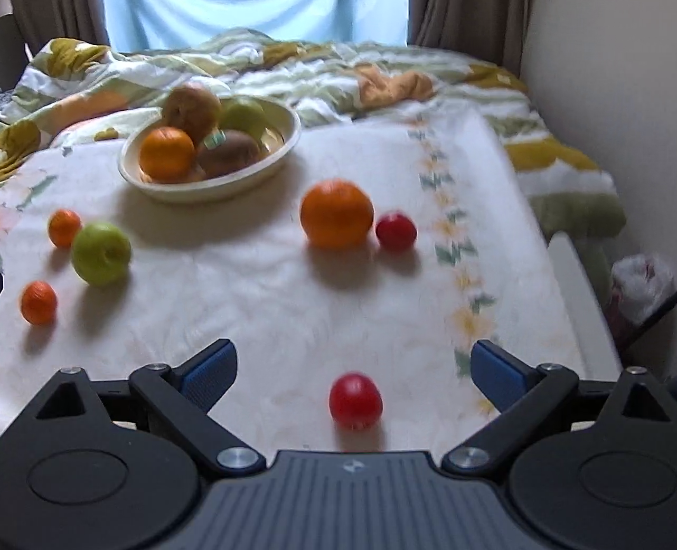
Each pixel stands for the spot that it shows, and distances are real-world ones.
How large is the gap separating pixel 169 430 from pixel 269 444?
0.153 meters

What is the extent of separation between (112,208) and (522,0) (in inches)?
54.74

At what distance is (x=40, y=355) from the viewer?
23.5cm

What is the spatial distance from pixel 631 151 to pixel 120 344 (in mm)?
966

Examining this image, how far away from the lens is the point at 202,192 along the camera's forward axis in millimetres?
320

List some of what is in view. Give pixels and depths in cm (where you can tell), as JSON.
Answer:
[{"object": "cream bowl", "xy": [288, 134]}, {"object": "green apple", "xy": [101, 253], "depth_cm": 25.7}, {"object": "white bag", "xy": [645, 283], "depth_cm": 59.4}]

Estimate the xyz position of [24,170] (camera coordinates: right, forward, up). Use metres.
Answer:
(-0.444, 0.409, 0.137)

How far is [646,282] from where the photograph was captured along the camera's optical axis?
595mm

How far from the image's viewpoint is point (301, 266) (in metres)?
0.296

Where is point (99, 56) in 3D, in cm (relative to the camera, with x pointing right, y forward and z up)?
(-71.9, 87.6, 63.0)

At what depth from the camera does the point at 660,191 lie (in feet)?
1.934

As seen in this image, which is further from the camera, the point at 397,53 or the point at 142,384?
the point at 397,53

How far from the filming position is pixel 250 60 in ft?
3.440

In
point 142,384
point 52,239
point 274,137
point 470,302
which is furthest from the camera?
point 274,137

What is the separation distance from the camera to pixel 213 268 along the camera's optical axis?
294 mm

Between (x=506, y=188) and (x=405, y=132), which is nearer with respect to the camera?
(x=506, y=188)

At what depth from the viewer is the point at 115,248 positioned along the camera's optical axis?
10.50 inches

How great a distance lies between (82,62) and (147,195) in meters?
0.948
